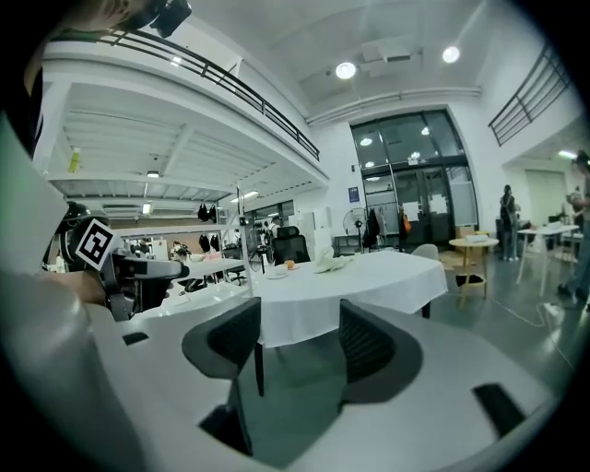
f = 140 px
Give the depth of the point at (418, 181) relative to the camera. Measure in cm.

It's about 307 cm away.

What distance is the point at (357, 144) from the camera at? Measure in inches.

Its depth is about 153 in.

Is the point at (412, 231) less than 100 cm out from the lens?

no

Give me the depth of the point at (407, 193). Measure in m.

The point at (407, 193) sits about 3.26 m away.

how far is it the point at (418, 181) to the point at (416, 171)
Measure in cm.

My estimate is 31 cm.

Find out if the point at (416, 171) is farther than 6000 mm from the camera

no

